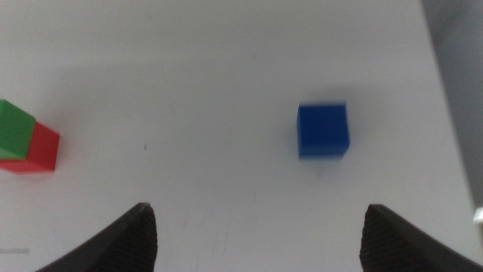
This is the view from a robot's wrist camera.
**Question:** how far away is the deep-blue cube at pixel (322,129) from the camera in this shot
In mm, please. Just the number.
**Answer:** 363

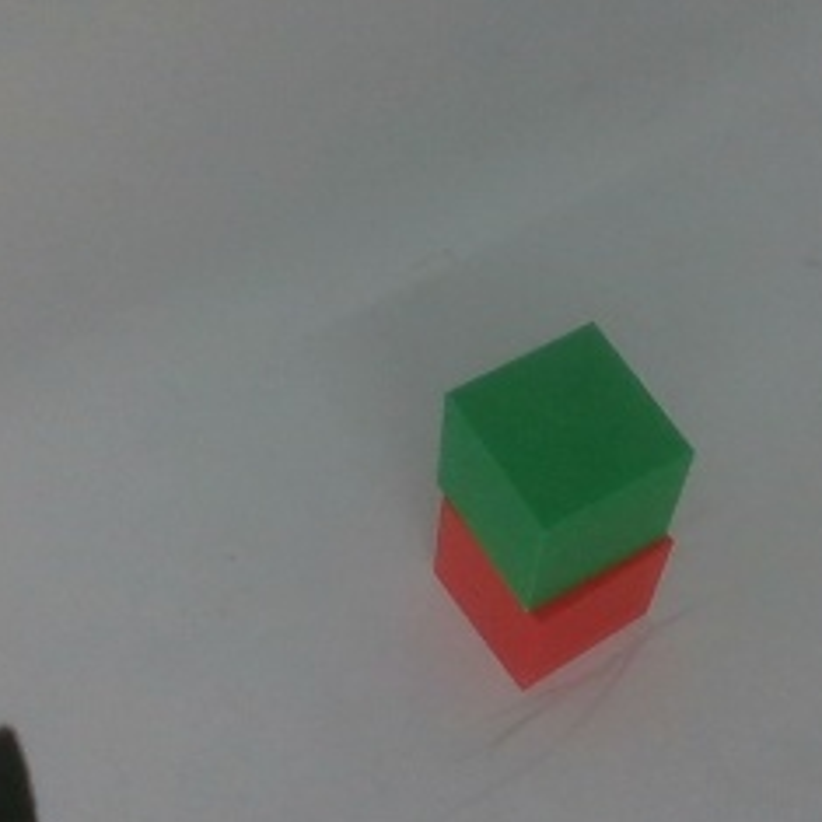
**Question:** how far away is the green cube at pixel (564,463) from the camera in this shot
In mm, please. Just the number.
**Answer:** 417

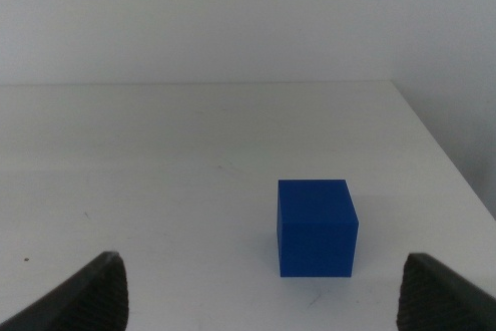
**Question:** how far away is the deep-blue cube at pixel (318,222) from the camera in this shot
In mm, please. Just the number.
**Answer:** 295

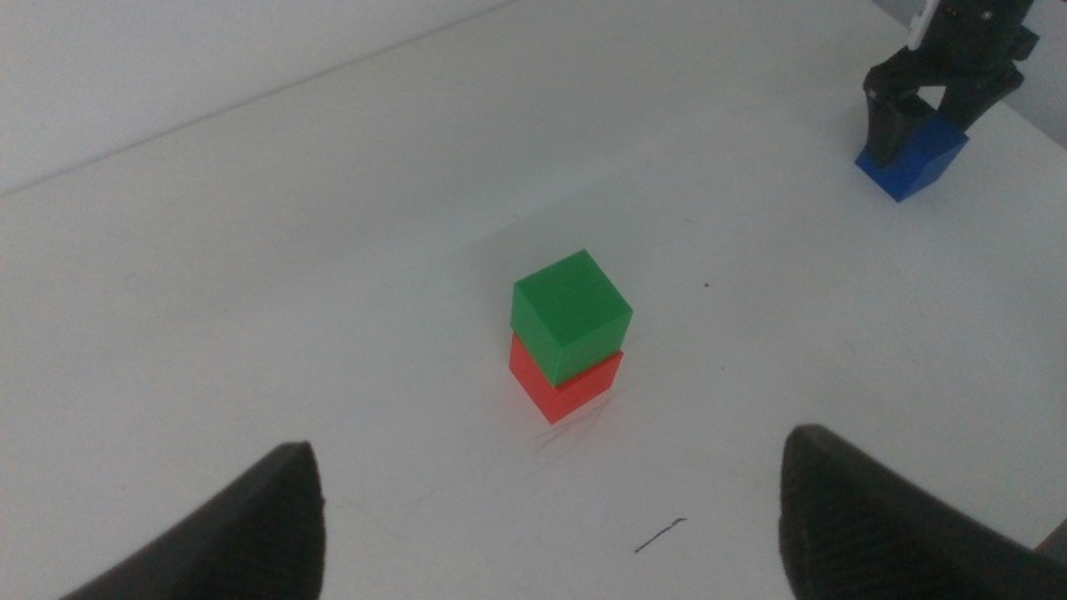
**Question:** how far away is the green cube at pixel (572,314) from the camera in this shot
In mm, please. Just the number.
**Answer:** 416

